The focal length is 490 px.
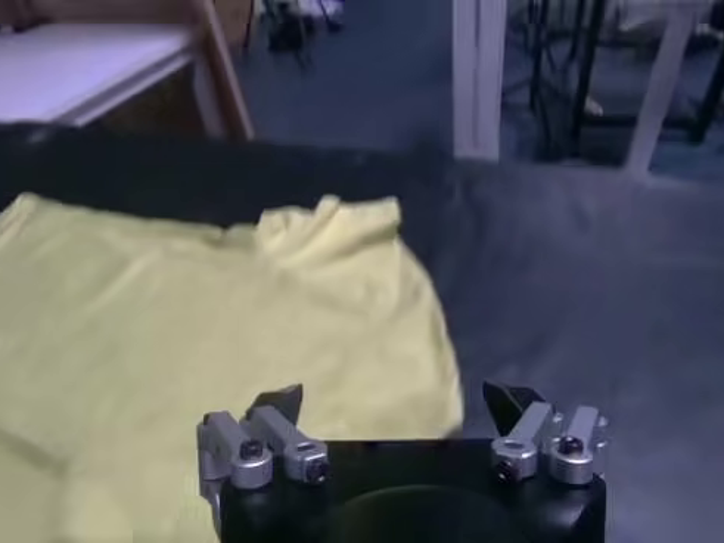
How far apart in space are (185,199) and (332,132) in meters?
2.131

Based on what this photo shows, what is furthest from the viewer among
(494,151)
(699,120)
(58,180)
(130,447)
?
(699,120)

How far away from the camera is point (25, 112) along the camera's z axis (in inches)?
35.94

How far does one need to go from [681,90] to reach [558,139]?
34.37 inches

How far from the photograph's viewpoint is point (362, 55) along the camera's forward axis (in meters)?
3.476

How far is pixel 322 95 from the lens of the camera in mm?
3020

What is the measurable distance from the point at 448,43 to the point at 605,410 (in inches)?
142.56

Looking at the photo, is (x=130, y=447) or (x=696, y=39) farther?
(x=696, y=39)

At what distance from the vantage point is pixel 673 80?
123.1 centimetres

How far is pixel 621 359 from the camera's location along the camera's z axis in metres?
0.353

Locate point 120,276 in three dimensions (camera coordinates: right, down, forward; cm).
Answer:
(-24.2, 0.5, 48.9)

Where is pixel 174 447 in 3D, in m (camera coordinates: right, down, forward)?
(-0.131, 0.123, 0.337)

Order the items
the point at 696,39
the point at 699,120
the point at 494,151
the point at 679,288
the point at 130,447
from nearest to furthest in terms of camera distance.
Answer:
1. the point at 130,447
2. the point at 679,288
3. the point at 494,151
4. the point at 699,120
5. the point at 696,39

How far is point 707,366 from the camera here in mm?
339

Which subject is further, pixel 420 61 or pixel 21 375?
pixel 420 61

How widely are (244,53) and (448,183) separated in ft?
12.203

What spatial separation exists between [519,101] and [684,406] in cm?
242.5

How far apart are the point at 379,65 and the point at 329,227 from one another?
3.092 meters

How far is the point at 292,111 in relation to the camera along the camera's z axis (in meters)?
2.875

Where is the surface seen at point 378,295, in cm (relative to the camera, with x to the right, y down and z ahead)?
(1.4, 2.2, 42.7)

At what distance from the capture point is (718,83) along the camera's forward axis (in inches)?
74.84

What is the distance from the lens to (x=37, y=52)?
4.040 ft
